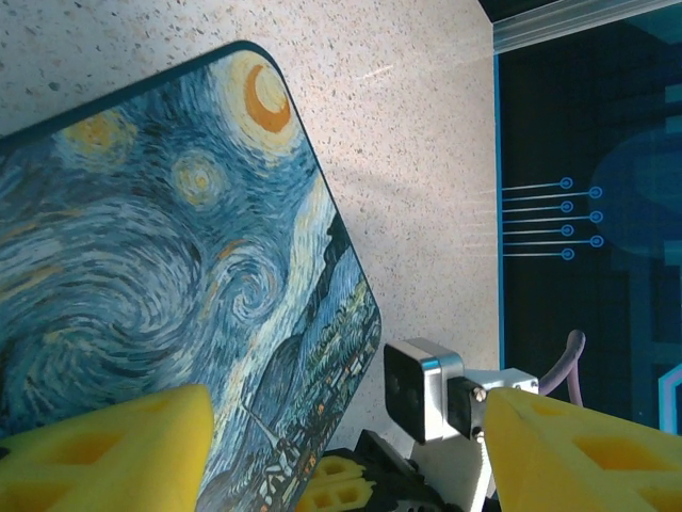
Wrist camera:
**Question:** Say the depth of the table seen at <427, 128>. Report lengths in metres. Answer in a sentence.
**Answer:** The distance between the lens and the table seen at <427, 128> is 0.420 m.

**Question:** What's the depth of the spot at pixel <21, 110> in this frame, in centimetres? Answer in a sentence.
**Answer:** Along the camera's viewing axis, the spot at pixel <21, 110> is 13.7 cm out.

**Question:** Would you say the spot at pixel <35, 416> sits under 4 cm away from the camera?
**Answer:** nope

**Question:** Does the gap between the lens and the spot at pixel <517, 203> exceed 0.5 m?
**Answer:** yep

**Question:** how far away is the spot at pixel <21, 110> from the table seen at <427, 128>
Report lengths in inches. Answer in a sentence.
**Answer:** The real-world distance between the table seen at <427, 128> and the spot at pixel <21, 110> is approximately 13.9 in.

